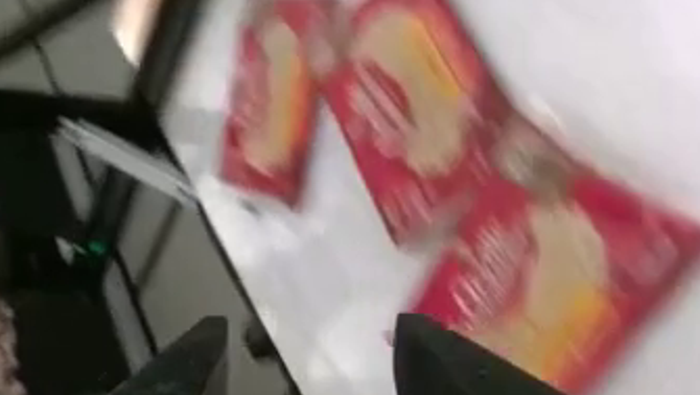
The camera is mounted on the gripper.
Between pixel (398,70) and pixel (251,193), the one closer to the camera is pixel (398,70).
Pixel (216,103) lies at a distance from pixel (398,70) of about 9.4 inches.
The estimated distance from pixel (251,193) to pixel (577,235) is 11.0 inches.
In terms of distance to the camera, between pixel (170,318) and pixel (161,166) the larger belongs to pixel (170,318).
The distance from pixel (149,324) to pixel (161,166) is 81.0 inches.
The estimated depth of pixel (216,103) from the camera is 24.1 inches.
